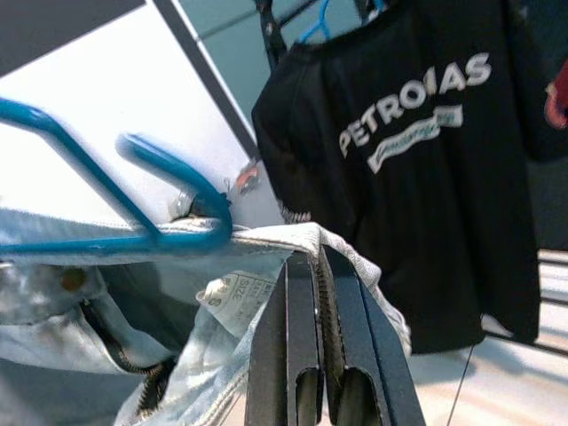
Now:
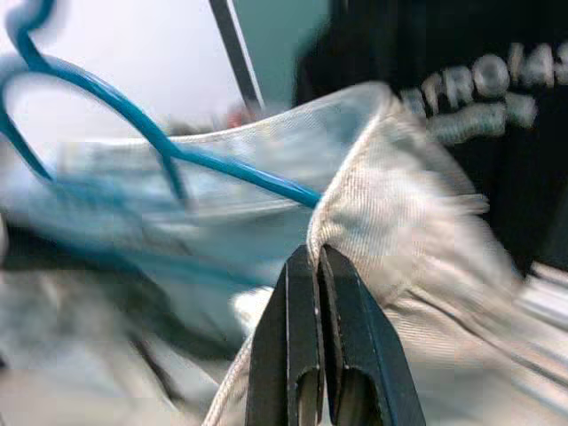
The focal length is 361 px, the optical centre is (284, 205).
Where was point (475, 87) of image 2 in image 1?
[404, 109]
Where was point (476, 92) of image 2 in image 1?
[406, 113]
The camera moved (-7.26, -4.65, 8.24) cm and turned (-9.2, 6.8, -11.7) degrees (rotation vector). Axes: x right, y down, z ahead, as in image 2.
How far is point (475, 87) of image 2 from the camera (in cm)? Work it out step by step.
Same point in image 1: (404, 109)
Lens distortion: small
Without the rotation = (404, 109) rotated by (9.2, -6.8, 11.7) degrees = (386, 72)
Disparity in x = 386 - 475 = -89 px
Pixels from centre = 386 - 284 = 102 px
Depth = (focal length · move right - pixels from centre · move ahead) / disparity = (361 · (-7.26) - 102 · 8.24) / (-89) = (-2620.86 - 840.48) / (-89) = -3461.34 / (-89) = 38.9 cm
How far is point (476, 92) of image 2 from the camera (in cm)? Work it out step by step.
Same point in image 1: (406, 113)
Lens distortion: small
Without the rotation = (406, 113) rotated by (9.2, -6.8, 11.7) degrees = (387, 76)
Disparity in x = 387 - 476 = -89 px
Pixels from centre = 387 - 284 = 103 px
Depth = (focal length · move right - pixels from centre · move ahead) / disparity = (361 · (-7.26) - 103 · 8.24) / (-89) = (-2620.86 - 848.72) / (-89) = -3469.58 / (-89) = 39.0 cm
